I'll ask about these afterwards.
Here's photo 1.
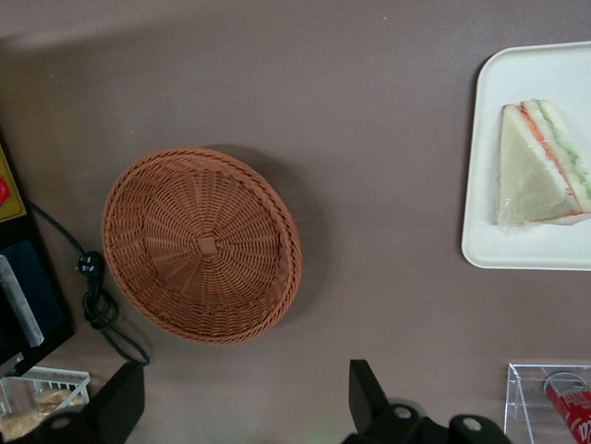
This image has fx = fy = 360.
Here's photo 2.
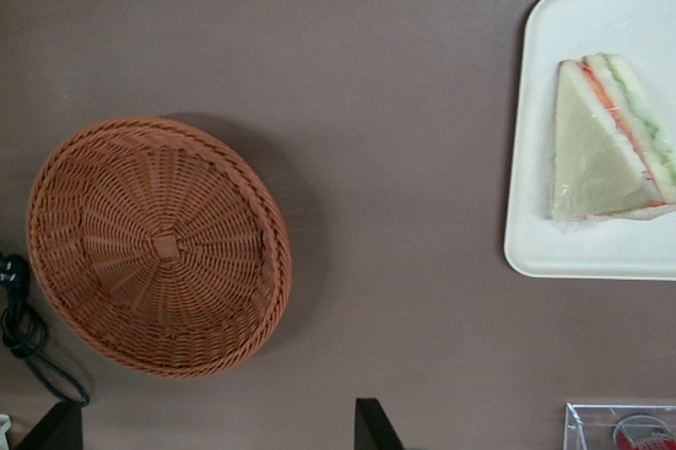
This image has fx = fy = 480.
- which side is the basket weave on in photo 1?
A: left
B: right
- A
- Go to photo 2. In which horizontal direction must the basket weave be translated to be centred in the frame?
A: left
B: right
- B
